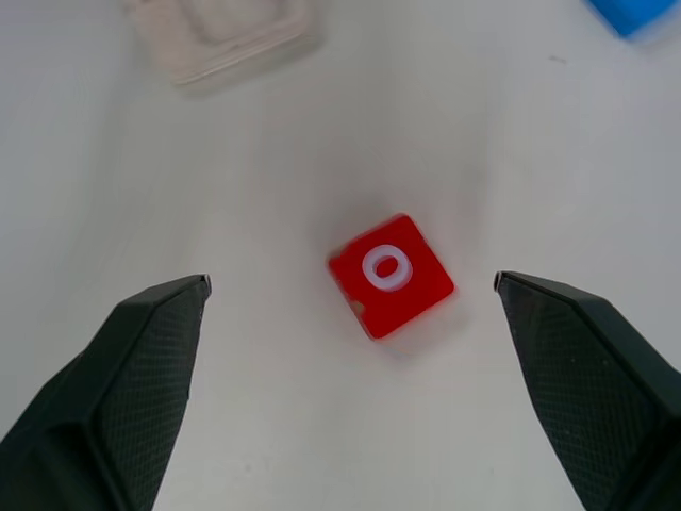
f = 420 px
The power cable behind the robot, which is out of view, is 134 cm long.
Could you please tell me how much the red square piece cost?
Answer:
I'm sorry, but the photo can't show how much the red square piece cost.
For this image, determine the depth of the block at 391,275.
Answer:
approx. 5.4 in
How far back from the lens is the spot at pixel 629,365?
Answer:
approx. 2.4 in
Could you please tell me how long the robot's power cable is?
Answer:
The power cable is 134 cm long.
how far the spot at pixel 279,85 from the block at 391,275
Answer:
approx. 3.8 in
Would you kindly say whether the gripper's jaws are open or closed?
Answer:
The gripper's jaws are open.
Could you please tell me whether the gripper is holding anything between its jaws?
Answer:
No, the gripper isn't holding anything.
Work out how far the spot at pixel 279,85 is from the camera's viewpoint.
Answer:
approx. 6.9 in
